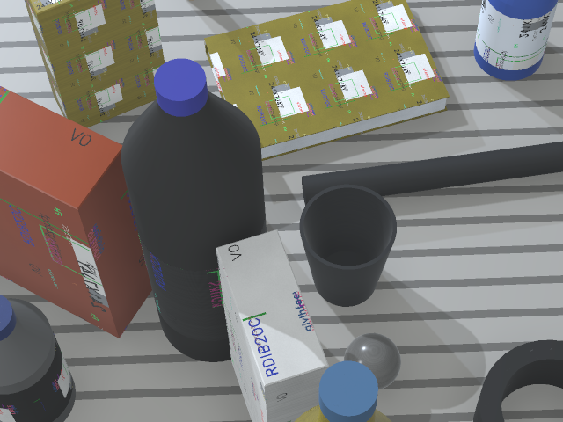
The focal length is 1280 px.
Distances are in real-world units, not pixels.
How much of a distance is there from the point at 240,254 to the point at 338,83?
1.020ft

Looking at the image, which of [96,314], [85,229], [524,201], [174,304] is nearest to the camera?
[85,229]

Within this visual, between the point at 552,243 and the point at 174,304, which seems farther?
the point at 552,243

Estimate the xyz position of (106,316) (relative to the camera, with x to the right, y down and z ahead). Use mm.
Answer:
(-131, 79, 965)

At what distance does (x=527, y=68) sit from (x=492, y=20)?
0.215 ft

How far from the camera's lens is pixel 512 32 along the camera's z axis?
105.2 cm

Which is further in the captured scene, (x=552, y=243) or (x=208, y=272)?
(x=552, y=243)

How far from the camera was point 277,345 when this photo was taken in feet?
2.574

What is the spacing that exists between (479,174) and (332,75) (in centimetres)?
15.4

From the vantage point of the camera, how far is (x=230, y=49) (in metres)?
1.105

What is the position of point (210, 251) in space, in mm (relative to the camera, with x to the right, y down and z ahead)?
(-46, 26, 829)

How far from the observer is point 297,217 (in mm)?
1046

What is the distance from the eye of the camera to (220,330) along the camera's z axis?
3.066ft

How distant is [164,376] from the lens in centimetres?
98.0

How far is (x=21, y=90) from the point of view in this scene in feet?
3.656

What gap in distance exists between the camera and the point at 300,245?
103.3 cm

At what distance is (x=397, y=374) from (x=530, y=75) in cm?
31.5
